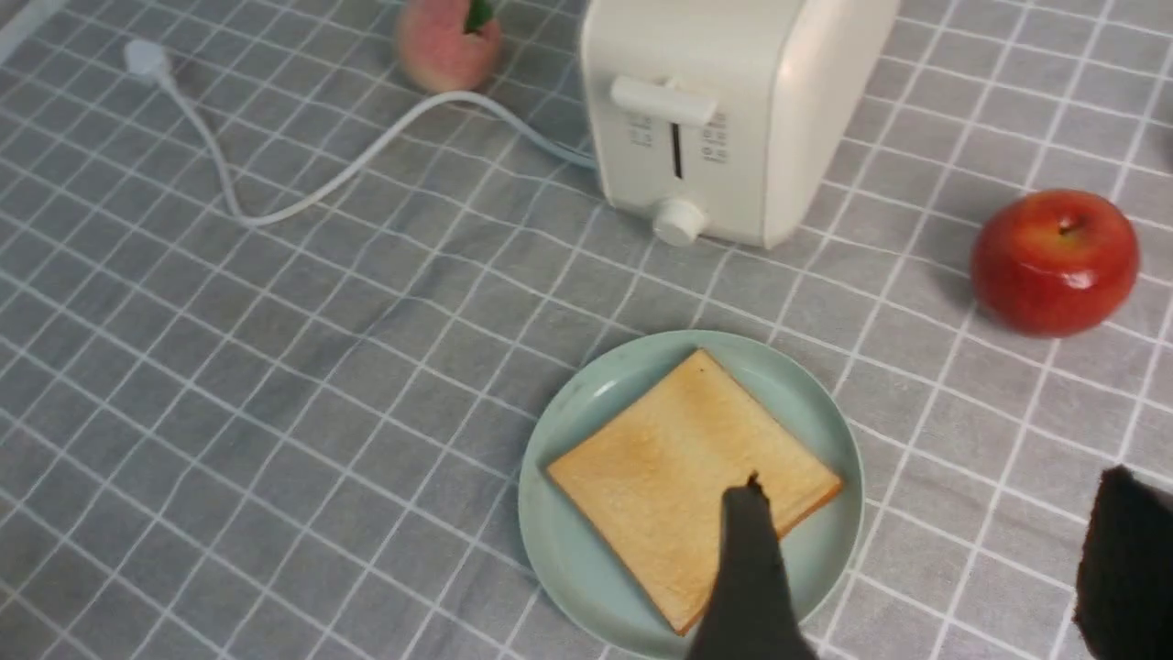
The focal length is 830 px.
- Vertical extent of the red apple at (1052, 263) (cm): 6.9
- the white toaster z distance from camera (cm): 42.3
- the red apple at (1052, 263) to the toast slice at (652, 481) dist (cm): 23.1
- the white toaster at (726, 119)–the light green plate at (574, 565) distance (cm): 24.9
